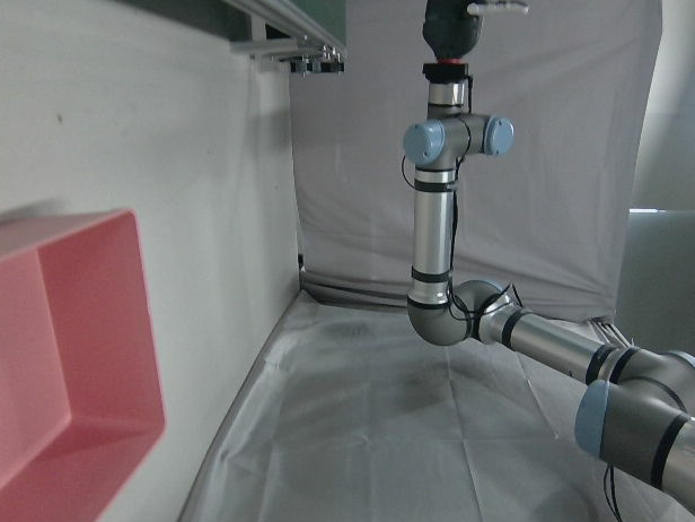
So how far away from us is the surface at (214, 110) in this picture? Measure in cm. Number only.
92.4
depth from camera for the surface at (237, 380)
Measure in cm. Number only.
107.3
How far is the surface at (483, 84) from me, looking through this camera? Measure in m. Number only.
1.355
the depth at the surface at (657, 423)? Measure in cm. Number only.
68.3
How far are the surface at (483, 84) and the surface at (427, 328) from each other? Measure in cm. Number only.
68.7
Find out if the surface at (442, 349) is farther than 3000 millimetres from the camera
No
